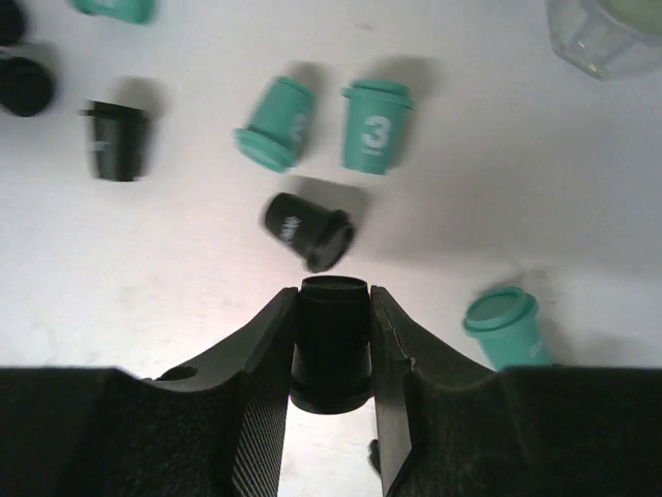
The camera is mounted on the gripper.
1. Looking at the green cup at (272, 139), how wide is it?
roughly 2.8 cm
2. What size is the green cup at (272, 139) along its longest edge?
I'd put the green cup at (272, 139) at 4.6 cm.
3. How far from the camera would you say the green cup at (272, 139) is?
20.3 cm.
